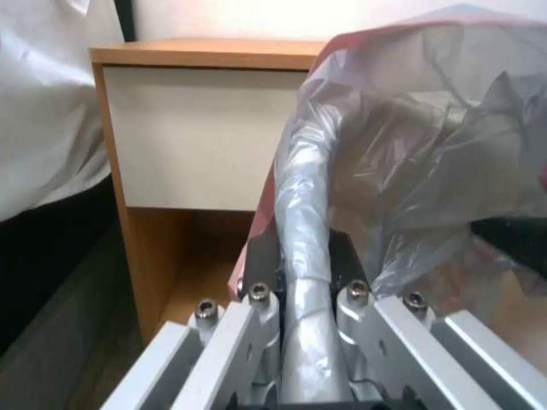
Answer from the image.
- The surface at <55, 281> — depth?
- Approximately 41.7 cm.
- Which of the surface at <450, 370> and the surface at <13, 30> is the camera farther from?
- The surface at <13, 30>.
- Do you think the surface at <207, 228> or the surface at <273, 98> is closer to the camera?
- The surface at <273, 98>.
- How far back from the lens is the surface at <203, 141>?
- Approximately 38.3 cm.
